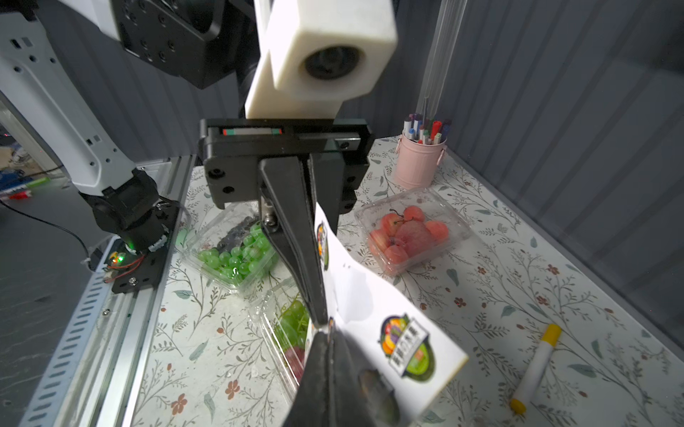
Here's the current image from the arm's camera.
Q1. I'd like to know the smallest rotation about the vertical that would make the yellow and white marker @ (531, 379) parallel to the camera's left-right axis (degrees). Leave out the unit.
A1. 42

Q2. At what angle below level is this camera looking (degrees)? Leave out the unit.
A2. 44

